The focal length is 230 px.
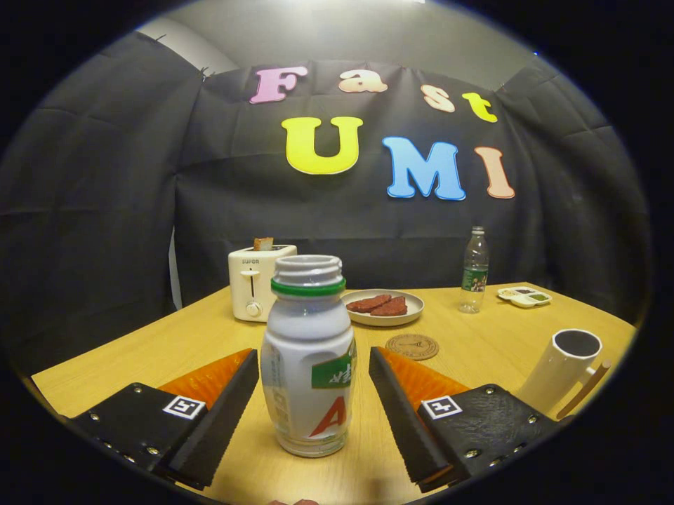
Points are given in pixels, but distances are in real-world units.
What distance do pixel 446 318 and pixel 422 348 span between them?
0.545ft

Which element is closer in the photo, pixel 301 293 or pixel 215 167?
pixel 301 293

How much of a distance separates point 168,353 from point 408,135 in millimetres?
1063

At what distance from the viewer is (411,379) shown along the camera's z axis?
0.102 m

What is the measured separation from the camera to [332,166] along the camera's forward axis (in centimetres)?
77.6

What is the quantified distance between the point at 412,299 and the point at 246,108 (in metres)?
1.062

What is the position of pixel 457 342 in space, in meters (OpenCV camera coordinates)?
(0.215, 0.179, 0.326)

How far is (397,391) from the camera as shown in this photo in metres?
0.090

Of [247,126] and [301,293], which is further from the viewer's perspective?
[247,126]

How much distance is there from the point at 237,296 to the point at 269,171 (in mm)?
581

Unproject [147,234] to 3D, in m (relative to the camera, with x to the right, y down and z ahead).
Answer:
(-0.649, -0.075, 0.575)

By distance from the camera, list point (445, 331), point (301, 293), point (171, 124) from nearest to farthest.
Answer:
point (301, 293), point (445, 331), point (171, 124)

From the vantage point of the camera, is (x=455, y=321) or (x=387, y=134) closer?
(x=455, y=321)

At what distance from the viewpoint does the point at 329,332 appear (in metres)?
0.107

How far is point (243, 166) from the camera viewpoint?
0.757 meters

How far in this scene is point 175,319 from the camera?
379 millimetres

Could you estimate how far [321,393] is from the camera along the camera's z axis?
0.102m

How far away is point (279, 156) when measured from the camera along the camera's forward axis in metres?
0.763

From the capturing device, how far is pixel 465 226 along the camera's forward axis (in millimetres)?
793

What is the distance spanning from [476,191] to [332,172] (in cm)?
60.4

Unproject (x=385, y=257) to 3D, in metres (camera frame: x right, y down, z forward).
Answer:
(0.175, 0.021, 0.799)

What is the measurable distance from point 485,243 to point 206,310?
0.695m

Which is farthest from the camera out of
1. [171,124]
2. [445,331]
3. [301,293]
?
[171,124]
